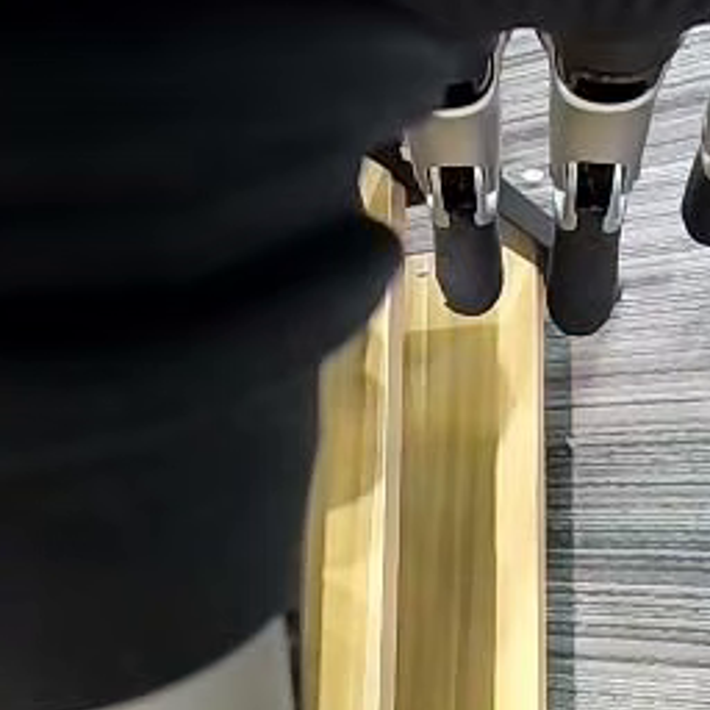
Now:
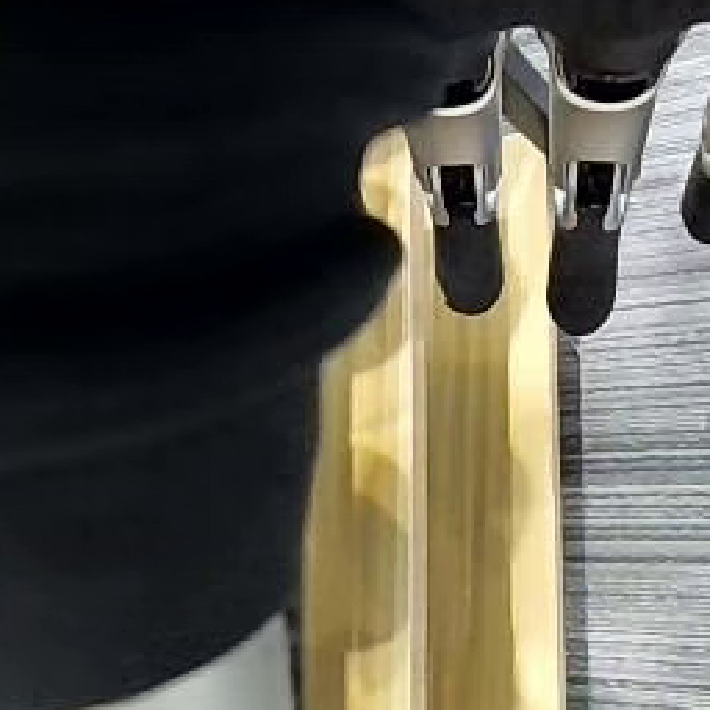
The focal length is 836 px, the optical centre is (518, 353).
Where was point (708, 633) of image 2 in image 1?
out of view
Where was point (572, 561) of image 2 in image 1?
[559, 657]
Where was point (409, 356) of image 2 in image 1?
[386, 488]
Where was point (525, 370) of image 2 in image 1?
[514, 473]
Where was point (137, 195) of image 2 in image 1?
on the gripper
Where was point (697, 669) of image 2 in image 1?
out of view
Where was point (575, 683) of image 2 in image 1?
out of view
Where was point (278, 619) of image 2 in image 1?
on the gripper
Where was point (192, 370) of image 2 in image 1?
on the gripper
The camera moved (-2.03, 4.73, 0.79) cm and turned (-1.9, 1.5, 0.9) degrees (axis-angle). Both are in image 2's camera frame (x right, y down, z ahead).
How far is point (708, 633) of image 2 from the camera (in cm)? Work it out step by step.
Match in image 1: out of view, so can't triangulate
Estimated depth ≈ 54.9 cm
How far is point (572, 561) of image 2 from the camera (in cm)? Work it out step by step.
Match in image 1: (559, 657)
Lens distortion: small
Without the rotation = (559, 657) rotated by (1.9, -1.5, -0.9) degrees = (541, 625)
Disparity in y = 625 - 561 = 64 px
Pixels from centre = 625 - 353 = 272 px
Depth = (focal length · move down - pixels from centre · move ahead) / disparity = (836 · 4.73 - 272 · 0.79) / 64 = (3954.28 - 214.88) / 64 = 3739.4 / 64 = 58.4 cm
